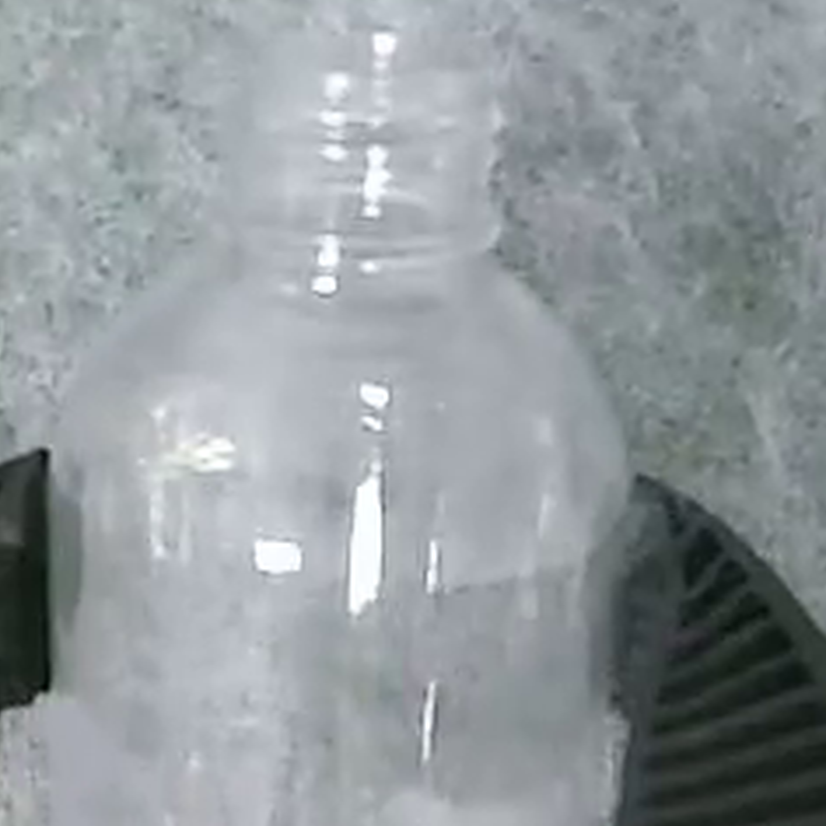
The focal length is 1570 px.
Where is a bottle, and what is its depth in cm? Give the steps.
Location: (344, 470)
Edge pixels: (54, 560), (607, 575)
Apparent size = sqrt((607 - 54)^2 + (575 - 560)^2) = 553 px
True size: about 4.8 cm
Depth = focal length * true size / apparent size = 1570 * 4.8 / 553 = 13.6 cm
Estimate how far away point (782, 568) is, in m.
0.18
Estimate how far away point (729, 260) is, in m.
0.18
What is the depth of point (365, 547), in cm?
13.4
